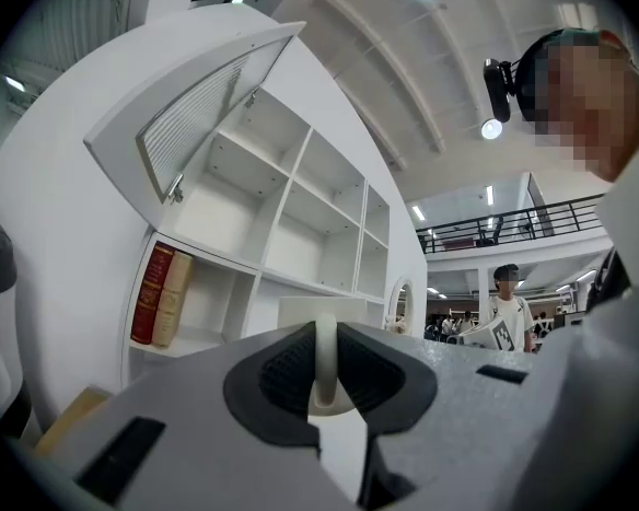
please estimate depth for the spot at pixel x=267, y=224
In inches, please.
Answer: Roughly 19.5in from the viewpoint.
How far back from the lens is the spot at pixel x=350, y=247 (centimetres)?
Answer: Its depth is about 75.0cm.
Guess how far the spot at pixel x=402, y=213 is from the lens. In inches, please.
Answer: 70.4in, roughly.
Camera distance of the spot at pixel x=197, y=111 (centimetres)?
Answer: Approximately 18.4cm.
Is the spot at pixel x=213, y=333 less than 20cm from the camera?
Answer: no
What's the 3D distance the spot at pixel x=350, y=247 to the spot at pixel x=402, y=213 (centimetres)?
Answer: They're about 140.5cm apart.
